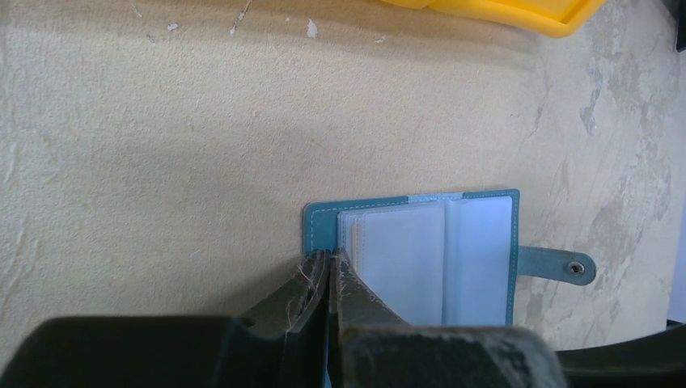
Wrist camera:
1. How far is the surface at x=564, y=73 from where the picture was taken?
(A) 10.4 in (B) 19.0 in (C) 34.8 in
(A)
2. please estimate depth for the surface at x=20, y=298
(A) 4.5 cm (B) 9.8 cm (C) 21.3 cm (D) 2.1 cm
(B)
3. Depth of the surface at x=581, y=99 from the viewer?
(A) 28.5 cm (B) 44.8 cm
(A)
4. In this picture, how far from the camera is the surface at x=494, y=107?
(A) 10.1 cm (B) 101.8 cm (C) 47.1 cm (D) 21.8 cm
(D)
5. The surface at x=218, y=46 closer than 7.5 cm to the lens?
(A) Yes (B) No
(B)
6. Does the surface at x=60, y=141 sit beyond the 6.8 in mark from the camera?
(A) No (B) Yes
(A)
